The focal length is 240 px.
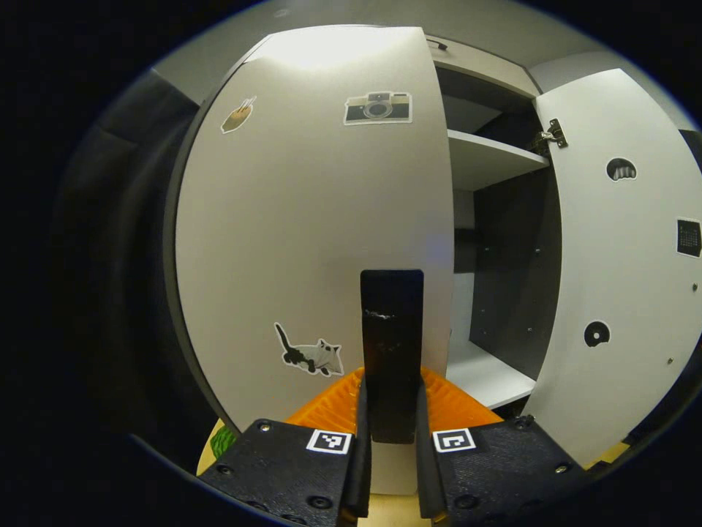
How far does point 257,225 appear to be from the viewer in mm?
154

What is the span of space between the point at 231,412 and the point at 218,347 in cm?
11.5

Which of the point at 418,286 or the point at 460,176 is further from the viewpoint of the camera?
the point at 460,176

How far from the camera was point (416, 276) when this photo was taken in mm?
101

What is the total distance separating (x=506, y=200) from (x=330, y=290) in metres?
0.396

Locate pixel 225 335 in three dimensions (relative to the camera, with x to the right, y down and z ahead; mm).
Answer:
(-110, 67, 172)

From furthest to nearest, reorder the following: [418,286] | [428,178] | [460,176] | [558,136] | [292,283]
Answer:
[460,176] > [558,136] > [292,283] > [428,178] > [418,286]

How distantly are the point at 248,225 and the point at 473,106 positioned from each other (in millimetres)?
451

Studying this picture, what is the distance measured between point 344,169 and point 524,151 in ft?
0.950

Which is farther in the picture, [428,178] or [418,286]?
[428,178]

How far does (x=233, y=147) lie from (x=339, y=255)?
0.469 feet

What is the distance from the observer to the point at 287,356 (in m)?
0.160

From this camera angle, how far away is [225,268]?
0.535 feet

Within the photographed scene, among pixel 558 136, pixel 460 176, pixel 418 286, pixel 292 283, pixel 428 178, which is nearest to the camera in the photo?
pixel 418 286

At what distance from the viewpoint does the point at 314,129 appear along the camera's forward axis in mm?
141

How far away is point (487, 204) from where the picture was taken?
1.357 ft

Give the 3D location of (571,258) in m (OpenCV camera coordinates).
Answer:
(0.298, -0.009, 0.215)

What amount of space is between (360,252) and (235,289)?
0.102m

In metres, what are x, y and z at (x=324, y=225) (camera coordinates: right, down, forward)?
(-0.017, -0.027, 0.144)

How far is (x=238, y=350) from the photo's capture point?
6.72 inches

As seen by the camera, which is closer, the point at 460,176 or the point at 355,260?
the point at 355,260

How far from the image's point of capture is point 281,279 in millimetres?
153

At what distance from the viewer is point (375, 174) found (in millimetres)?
137
